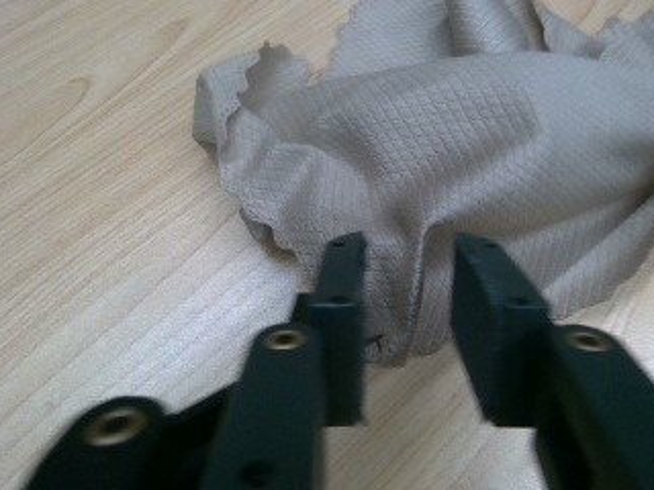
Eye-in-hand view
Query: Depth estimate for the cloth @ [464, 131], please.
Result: The estimated depth of the cloth @ [464, 131] from the camera is 105 mm.
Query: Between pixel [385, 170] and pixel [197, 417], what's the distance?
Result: The direct distance between pixel [385, 170] and pixel [197, 417] works out to 74 mm.
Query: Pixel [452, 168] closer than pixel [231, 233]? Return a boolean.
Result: true
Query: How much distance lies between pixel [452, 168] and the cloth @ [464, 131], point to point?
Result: A string stretched from pixel [452, 168] to the cloth @ [464, 131] would measure 9 mm.
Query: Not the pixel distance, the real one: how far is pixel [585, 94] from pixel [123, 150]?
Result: The estimated distance from pixel [123, 150] to pixel [585, 94] is 166 mm.
